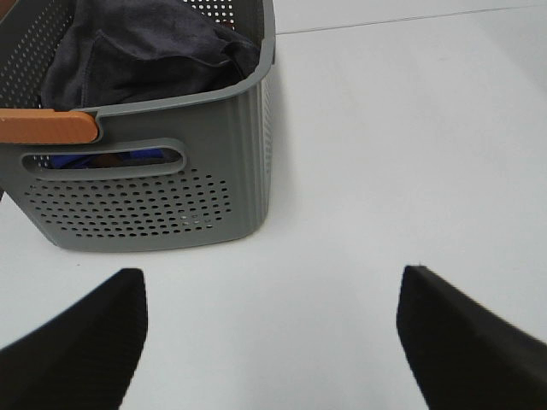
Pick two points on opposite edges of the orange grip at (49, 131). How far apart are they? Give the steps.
Real size ≈ 2.5 cm
Endpoints: (49, 109), (49, 144)
Size in the image = 144 − 109 = 35 px
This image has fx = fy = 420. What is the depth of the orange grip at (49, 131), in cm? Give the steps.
Distance = focal length × real size ÷ size in the image = 420 × 2.5 ÷ 35 = 30.0 cm
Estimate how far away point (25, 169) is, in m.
0.319
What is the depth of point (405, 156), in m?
0.501
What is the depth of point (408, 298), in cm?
11.4
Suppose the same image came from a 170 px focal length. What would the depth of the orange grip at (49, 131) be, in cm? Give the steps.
Distance = focal length × real size ÷ size in the image = 170 × 2.5 ÷ 35 = 12.1 cm
